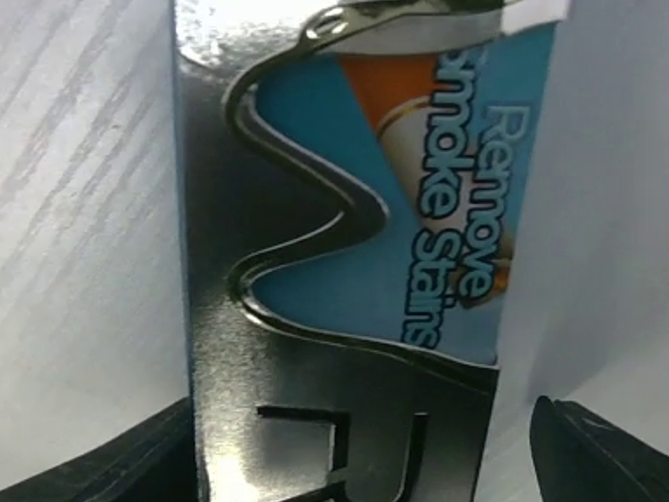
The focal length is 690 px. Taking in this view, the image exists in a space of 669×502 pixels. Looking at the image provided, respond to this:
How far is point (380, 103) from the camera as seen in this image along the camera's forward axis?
0.090m

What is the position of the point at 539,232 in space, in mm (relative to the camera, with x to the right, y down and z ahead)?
(40, -4, 133)

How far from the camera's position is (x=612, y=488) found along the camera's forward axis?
9.3 cm

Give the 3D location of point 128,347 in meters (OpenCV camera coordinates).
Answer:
(-0.042, 0.020, 0.143)

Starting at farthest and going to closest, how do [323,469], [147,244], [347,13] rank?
1. [147,244]
2. [323,469]
3. [347,13]

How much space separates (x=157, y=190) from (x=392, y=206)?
52 millimetres

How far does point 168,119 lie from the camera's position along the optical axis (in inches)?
4.85

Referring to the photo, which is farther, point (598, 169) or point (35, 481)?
point (598, 169)

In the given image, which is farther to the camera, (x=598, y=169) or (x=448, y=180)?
(x=598, y=169)

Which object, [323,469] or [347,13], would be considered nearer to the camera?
[347,13]

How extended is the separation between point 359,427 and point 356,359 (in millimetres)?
13

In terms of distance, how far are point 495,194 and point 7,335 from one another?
10.3 cm

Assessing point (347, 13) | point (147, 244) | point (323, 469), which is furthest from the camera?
point (147, 244)

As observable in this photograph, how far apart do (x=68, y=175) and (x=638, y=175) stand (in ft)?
0.345

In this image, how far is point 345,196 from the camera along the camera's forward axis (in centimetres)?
9.5

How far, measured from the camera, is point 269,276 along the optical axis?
0.100 m

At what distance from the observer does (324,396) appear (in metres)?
0.108

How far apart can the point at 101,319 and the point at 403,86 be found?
83 mm

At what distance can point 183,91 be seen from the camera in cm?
9.0

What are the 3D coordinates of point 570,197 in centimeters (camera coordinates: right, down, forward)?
(4.5, -1.0, 13.0)

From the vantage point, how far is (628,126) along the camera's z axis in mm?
124

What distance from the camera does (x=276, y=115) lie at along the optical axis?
91 mm

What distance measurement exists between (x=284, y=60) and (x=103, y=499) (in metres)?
0.060
